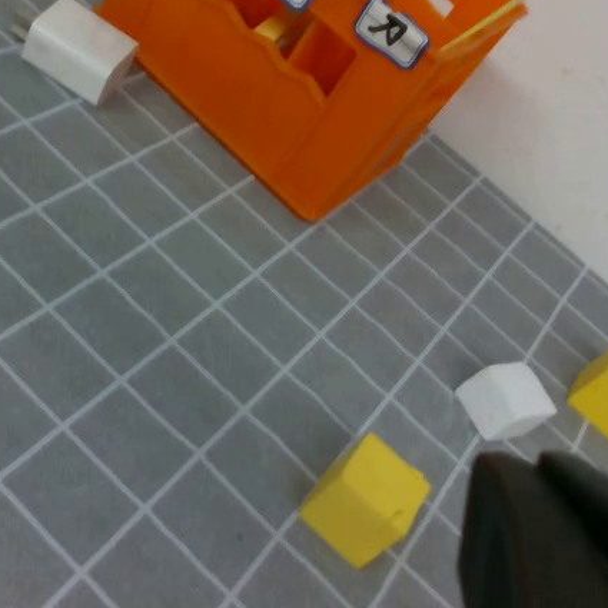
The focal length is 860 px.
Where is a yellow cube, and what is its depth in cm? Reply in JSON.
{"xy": [365, 501], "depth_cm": 35.1}
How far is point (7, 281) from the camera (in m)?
0.388
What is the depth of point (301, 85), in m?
0.477
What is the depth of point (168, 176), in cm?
47.9
